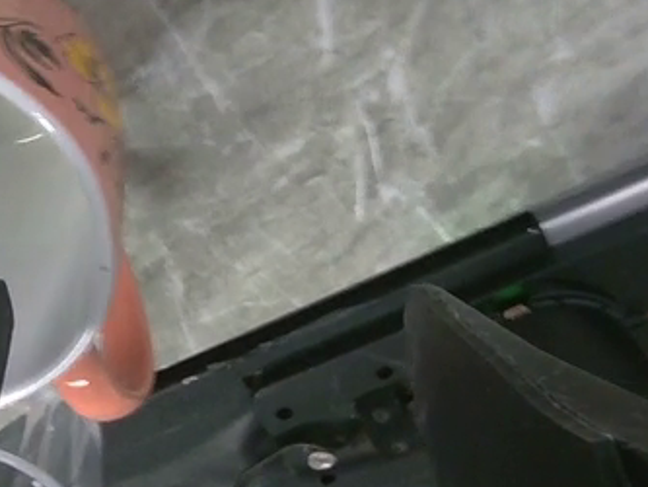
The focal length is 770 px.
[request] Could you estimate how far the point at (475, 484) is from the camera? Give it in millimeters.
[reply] 116
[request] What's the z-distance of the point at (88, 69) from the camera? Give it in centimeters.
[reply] 15.3
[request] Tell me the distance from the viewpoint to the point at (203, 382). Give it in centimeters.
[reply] 28.7
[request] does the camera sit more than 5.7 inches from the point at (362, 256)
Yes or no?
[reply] yes
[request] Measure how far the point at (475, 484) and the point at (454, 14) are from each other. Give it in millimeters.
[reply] 153
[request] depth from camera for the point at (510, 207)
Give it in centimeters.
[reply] 26.6
